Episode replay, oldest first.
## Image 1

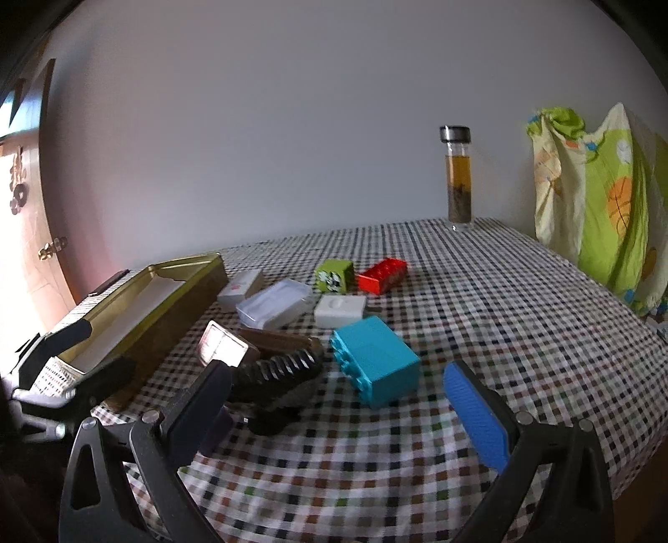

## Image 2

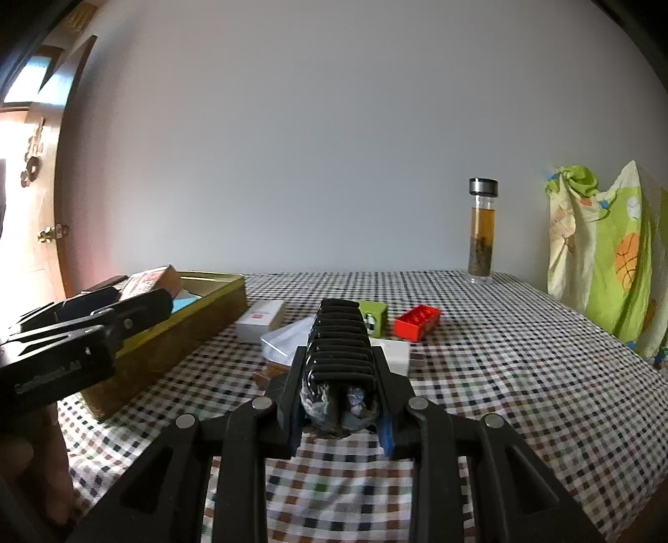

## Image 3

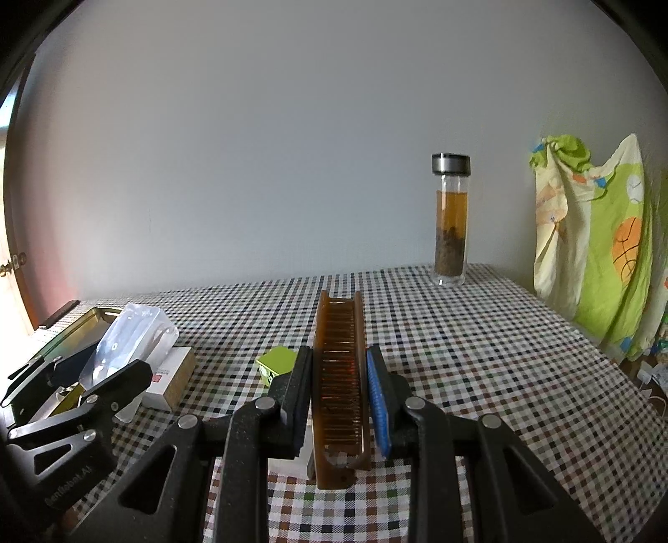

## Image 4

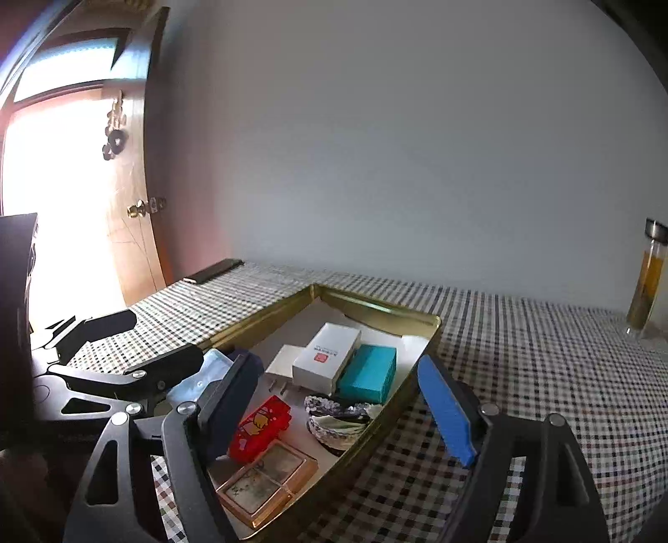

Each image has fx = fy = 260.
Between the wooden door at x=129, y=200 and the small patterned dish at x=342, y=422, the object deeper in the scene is the wooden door.
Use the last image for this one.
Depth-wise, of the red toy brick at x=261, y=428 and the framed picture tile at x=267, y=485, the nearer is the framed picture tile.
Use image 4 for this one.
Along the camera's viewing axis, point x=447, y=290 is four hundred fifty-six millimetres out.
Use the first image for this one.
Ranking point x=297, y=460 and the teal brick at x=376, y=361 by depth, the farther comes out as the teal brick at x=376, y=361.
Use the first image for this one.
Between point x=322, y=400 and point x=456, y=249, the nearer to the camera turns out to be point x=322, y=400.
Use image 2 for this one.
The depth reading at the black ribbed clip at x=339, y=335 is one hundred eight millimetres.
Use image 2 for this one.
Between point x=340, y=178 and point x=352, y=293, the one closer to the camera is point x=352, y=293.
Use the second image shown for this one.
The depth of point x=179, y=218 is five hundred seventy-six millimetres.
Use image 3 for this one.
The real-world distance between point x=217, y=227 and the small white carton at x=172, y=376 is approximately three hundred twenty-nine millimetres.
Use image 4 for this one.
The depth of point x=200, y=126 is six hundred seventeen millimetres.
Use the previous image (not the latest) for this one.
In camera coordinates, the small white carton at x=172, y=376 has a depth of two hundred three millimetres.
